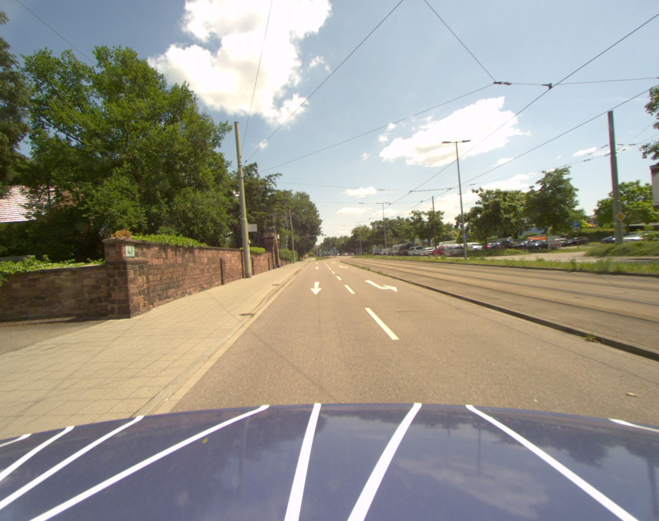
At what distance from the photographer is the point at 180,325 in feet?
23.8

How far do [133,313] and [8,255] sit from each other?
30.1 meters

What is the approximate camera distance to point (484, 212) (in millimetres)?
38439

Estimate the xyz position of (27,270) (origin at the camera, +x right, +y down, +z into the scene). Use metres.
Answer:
(-8.44, 0.27, 7.94)

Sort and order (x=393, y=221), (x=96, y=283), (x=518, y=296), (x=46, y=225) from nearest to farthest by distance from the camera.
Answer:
(x=96, y=283)
(x=518, y=296)
(x=46, y=225)
(x=393, y=221)

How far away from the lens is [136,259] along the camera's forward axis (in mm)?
8113

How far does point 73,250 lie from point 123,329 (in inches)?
876

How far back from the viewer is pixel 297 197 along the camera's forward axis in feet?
243

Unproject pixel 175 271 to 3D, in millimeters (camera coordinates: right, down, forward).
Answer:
(-5569, 385, 10473)

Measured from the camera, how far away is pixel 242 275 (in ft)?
63.7

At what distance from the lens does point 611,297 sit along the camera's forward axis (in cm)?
796

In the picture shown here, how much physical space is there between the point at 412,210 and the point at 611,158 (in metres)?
40.4

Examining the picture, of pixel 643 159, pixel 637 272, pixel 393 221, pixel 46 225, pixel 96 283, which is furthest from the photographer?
pixel 393 221

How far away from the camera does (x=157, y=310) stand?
9.16 metres

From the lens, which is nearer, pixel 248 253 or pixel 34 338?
pixel 34 338

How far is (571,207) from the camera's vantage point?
35.9 m

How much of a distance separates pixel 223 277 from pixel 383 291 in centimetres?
843

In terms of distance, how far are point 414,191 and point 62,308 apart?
19.6 m

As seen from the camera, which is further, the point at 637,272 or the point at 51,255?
the point at 51,255

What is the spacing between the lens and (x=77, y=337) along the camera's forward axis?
652 cm

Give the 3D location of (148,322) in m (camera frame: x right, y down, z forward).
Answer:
(-4.77, 1.64, 7.64)

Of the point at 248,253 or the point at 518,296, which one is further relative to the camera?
the point at 248,253

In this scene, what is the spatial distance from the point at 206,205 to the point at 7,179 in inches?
625
